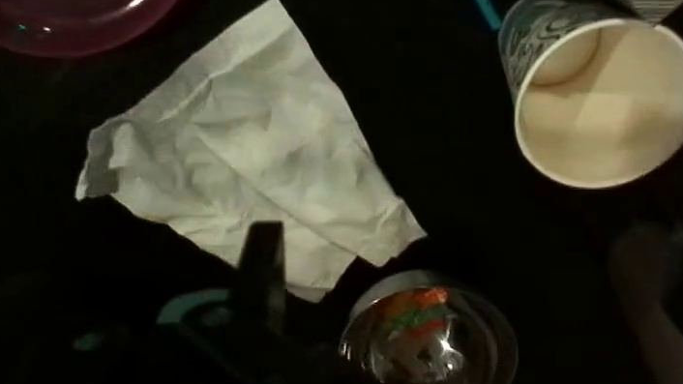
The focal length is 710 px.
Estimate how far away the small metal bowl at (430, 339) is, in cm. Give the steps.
Physical size ~ 12.3 cm
Edges: (357, 301), (512, 379)
Size in pixels = sqrt((512 - 357)**2 + (379 - 301)**2) = 174 px
Depth = focal length * physical size / size in pixels = 710 * 12.3 / 174 = 50.2 cm
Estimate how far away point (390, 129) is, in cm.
46.5
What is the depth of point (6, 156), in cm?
47.2
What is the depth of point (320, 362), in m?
0.10
